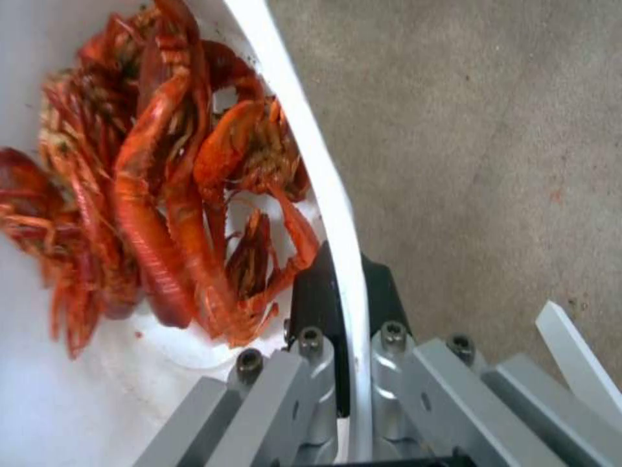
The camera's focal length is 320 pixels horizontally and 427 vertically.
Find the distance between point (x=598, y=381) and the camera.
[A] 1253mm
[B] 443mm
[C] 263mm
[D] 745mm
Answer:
B
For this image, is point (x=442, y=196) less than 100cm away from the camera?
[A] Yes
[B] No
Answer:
A
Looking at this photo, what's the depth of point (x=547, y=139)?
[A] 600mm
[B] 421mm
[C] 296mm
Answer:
A
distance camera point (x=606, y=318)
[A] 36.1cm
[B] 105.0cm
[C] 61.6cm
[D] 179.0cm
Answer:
C
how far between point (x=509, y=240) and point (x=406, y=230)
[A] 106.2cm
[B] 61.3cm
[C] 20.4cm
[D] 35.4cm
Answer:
C
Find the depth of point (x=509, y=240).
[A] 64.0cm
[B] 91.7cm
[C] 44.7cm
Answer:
A
